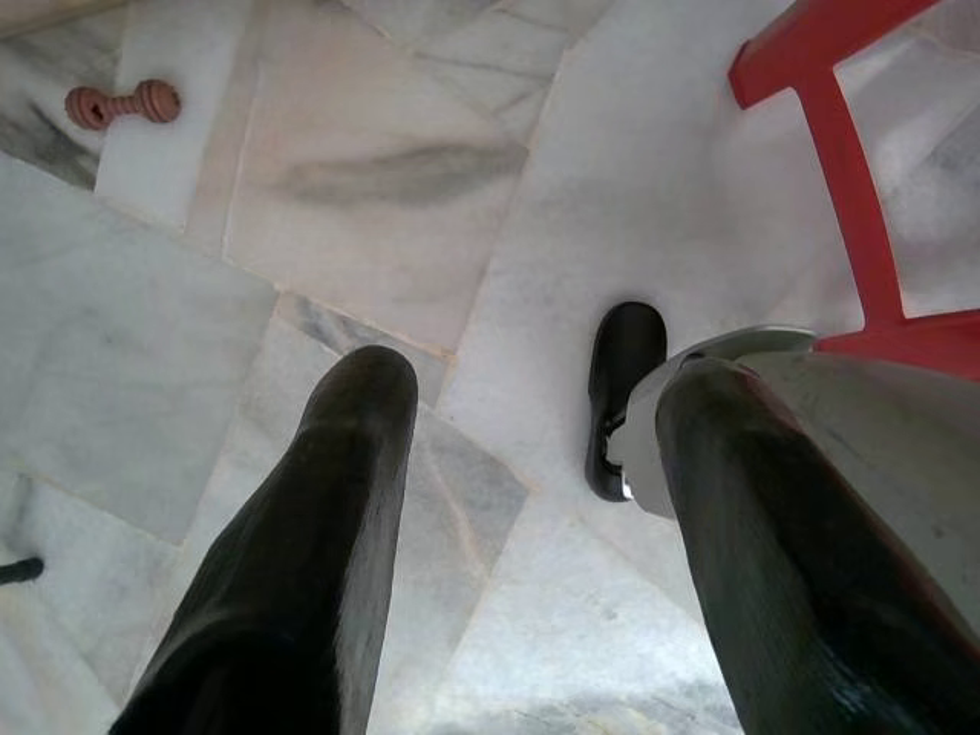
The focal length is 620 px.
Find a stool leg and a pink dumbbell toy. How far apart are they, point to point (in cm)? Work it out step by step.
Stool leg: at (835, 138), depth ≈ 47.6 cm
Pink dumbbell toy: at (123, 103), depth ≈ 63.9 cm
Offset across the image ≈ 65.6 cm
Depth offset = 63.9 - 47.6 = 16.3 cm
Total distance = √(offset across the image² + depth offset²) = √(65.6² + 16.3²) = 67.6 cm
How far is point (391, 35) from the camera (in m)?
0.62
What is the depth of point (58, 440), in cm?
70.3
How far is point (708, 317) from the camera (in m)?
0.62
